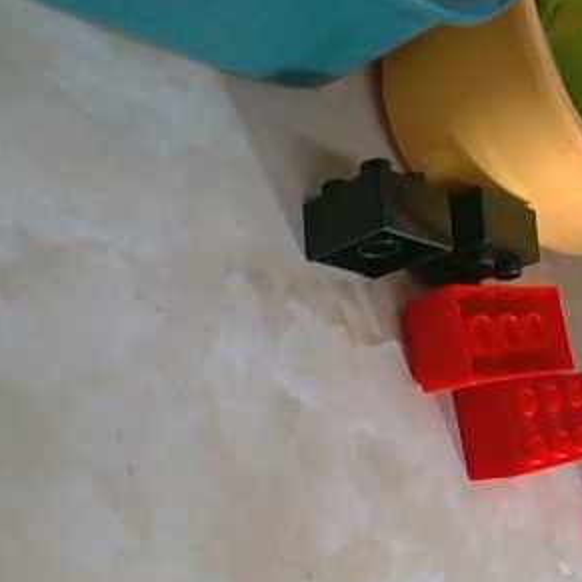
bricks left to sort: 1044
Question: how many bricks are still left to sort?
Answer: there are 1044 bricks left to sort.

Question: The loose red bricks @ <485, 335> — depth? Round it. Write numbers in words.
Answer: ten inches

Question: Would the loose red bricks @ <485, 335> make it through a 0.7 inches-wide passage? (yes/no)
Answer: no

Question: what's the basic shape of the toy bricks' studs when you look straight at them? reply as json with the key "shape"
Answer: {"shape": "round"}

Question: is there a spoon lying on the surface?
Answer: no, there's no spoon in view.

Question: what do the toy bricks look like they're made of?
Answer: they look like they're made of plastic.

